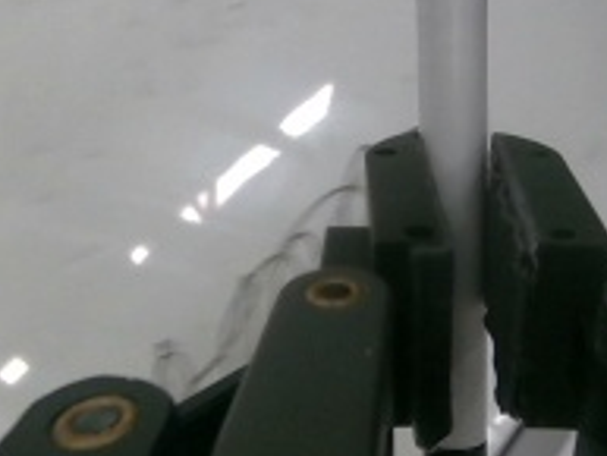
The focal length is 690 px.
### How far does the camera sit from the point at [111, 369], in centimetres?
18.0 centimetres

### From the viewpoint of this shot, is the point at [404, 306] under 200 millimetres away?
yes

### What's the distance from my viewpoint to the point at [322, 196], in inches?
8.3 inches

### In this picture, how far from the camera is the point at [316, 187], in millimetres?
210 millimetres

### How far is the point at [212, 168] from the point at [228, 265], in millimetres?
29 millimetres

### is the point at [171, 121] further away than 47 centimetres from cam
no

